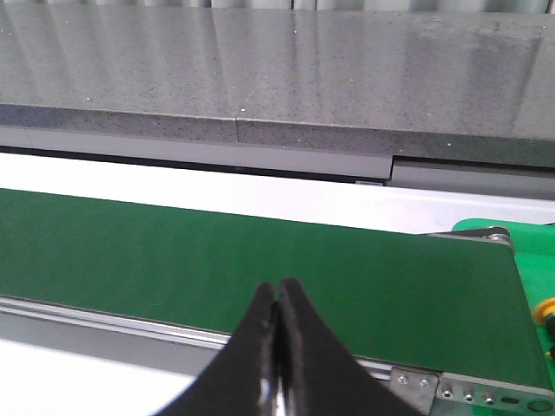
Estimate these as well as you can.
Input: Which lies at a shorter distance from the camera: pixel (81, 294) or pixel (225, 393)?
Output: Pixel (225, 393)
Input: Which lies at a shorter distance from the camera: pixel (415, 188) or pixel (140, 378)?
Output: Pixel (140, 378)
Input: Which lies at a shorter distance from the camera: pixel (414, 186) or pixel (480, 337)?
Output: Pixel (480, 337)
